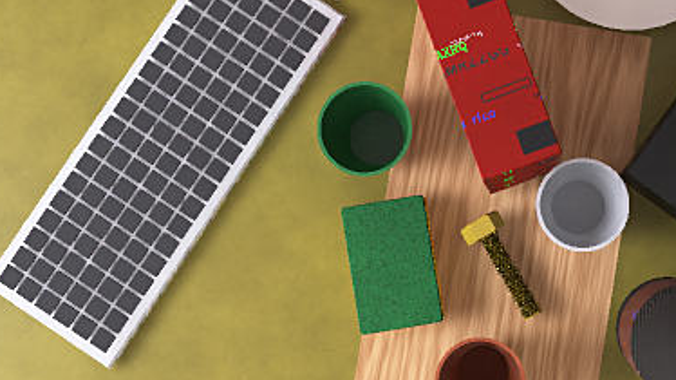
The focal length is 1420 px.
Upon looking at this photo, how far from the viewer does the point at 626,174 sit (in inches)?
44.15

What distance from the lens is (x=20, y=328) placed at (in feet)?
4.13

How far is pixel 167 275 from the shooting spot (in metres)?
1.23

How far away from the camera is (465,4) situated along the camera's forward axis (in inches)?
36.85

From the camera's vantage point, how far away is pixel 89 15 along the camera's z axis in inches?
49.63

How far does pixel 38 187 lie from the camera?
126.1 centimetres

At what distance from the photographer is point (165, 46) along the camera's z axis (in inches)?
48.58
